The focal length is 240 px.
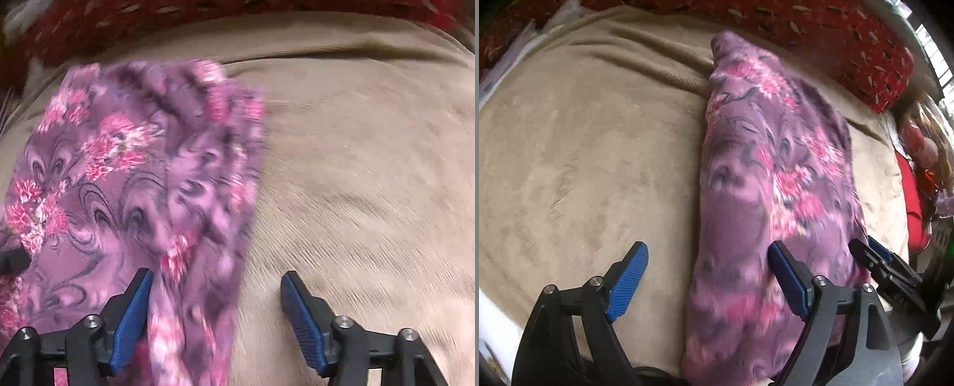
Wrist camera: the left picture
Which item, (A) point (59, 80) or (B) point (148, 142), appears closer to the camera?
(B) point (148, 142)

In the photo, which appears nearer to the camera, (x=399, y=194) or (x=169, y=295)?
(x=169, y=295)

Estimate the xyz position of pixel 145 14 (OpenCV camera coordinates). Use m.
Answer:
(-0.178, -0.376, 0.380)

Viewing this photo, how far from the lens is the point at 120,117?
0.531 ft

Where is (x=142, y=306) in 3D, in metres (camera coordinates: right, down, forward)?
(-0.039, 0.048, 0.089)

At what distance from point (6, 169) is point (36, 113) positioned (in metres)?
0.14

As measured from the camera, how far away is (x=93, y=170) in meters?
0.14

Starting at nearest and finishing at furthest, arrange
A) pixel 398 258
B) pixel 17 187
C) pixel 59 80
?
pixel 398 258
pixel 17 187
pixel 59 80

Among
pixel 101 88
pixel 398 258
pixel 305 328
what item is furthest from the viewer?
pixel 101 88

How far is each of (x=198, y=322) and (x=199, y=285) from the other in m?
0.02

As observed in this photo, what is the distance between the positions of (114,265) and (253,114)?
136 mm

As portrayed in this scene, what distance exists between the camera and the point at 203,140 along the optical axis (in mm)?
150

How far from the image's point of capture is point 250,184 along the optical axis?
0.480ft

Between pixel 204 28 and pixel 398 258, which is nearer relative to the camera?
pixel 398 258

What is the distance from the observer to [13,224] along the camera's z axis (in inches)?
4.91

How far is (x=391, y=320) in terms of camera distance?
0.318ft

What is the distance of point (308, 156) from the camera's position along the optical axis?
15.9 centimetres

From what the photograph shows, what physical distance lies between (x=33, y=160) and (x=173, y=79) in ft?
0.44

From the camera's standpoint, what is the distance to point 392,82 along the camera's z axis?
0.19 metres

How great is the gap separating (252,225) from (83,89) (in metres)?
0.19

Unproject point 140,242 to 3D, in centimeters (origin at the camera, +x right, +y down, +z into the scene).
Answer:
(-4.9, 2.5, 11.5)

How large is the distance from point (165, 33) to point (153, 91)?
0.930ft

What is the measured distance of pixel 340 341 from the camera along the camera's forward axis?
0.217 ft
